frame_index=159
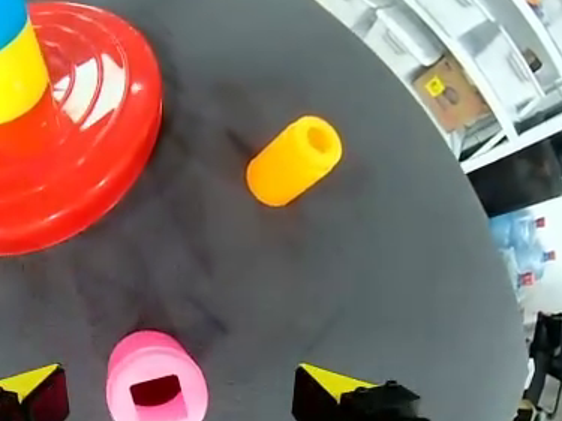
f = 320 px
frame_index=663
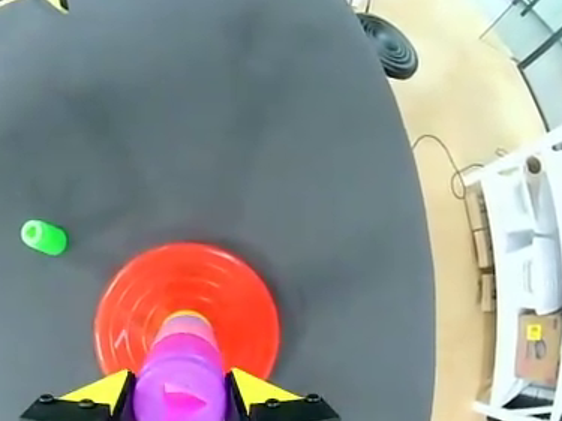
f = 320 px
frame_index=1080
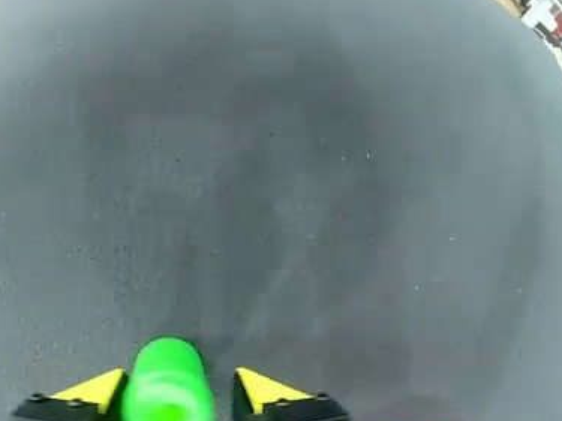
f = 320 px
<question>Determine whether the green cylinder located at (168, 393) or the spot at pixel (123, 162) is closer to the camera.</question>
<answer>The green cylinder located at (168, 393).</answer>
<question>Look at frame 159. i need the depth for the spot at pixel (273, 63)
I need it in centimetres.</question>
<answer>21.7cm.</answer>
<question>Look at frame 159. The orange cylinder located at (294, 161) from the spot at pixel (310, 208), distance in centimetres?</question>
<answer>5.4cm.</answer>
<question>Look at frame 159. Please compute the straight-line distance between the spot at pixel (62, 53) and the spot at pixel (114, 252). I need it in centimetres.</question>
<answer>11.8cm.</answer>
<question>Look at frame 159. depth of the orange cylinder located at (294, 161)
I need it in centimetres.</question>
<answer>14.2cm.</answer>
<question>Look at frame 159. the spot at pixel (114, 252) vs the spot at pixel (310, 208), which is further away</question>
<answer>The spot at pixel (310, 208).</answer>
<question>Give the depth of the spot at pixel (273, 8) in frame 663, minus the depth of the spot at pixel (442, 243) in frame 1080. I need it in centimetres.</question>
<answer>26.1cm.</answer>
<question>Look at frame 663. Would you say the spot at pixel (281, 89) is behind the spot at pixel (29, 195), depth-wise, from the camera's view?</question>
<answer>Yes.</answer>
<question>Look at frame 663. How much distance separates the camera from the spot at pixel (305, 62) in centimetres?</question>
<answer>38.3cm.</answer>
